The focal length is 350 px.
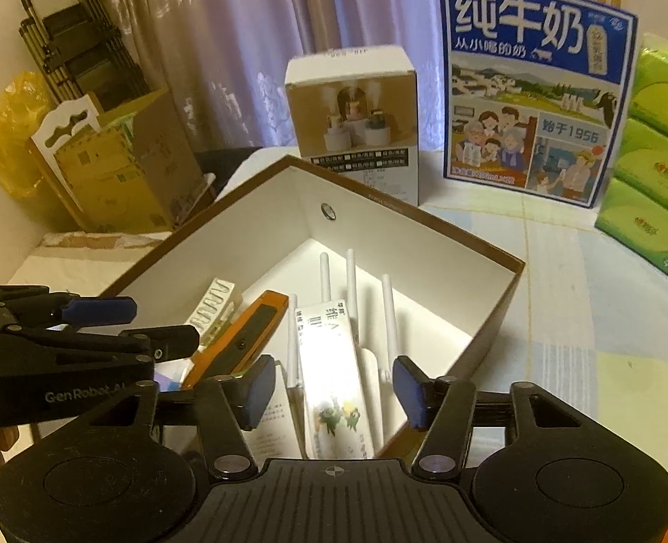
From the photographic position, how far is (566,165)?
35.7 centimetres

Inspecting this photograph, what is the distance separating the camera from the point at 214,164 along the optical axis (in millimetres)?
1502

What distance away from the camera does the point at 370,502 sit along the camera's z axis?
1.88 inches

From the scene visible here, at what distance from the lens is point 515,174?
404 mm

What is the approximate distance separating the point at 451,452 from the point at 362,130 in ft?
1.116

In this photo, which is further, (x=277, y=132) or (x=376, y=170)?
(x=277, y=132)

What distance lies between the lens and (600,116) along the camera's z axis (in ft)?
0.940

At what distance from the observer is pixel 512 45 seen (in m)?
0.283

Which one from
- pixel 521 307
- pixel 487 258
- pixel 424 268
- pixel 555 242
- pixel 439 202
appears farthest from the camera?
pixel 439 202

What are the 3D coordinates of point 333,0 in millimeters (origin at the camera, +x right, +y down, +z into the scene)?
(-4, -928, 930)

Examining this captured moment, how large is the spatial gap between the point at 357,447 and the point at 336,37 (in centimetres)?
126.1

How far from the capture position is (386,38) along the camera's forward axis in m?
1.060

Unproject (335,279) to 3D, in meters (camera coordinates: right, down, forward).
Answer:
(0.002, 0.009, 0.371)

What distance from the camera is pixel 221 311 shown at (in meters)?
0.314

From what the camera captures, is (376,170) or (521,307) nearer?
(521,307)

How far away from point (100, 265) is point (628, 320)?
1227 mm

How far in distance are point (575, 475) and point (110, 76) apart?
1.885m

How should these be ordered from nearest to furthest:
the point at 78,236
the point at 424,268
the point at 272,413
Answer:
the point at 272,413, the point at 424,268, the point at 78,236

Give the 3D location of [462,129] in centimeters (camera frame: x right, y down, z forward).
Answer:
(16.1, -17.9, 39.4)

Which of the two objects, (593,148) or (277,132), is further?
(277,132)

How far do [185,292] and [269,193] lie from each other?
12.8 centimetres

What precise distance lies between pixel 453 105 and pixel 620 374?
35.2cm

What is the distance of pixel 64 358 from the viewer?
97 mm
